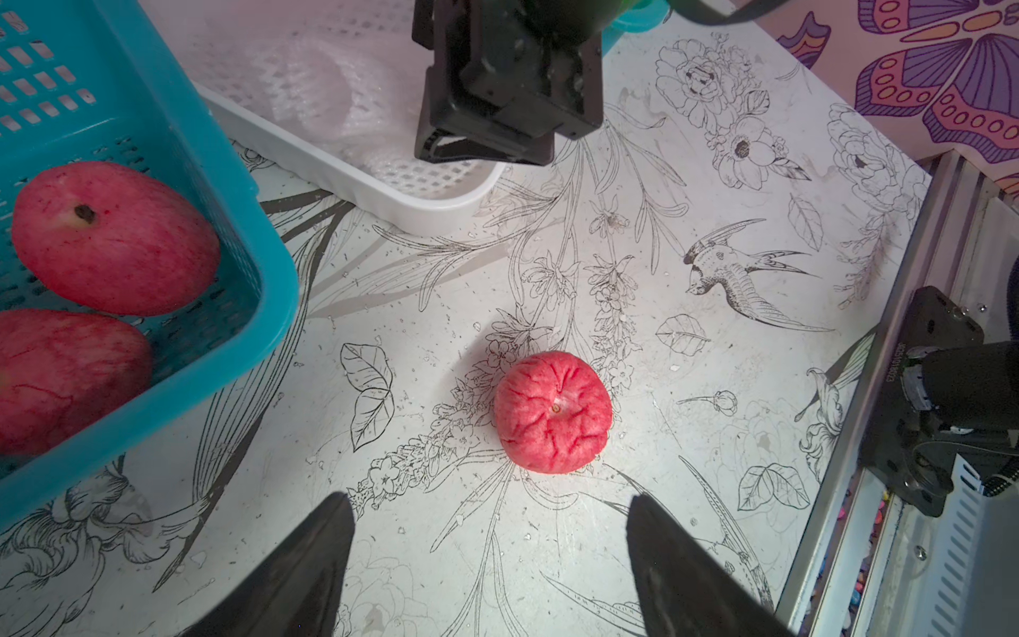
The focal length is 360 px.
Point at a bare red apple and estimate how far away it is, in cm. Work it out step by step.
Position in the image: (114, 242)
Endpoints: (92, 307), (137, 172)
Span in pixels = sqrt((137 - 92)^2 + (307 - 172)^2) = 142 px
Actual span ≈ 6.7 cm
Distance from the camera = focal length * actual span / span in pixels = 360 * 6.7 / 142 = 17.0 cm
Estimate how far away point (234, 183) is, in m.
0.15
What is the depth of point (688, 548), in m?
0.07
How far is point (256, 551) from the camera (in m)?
0.21
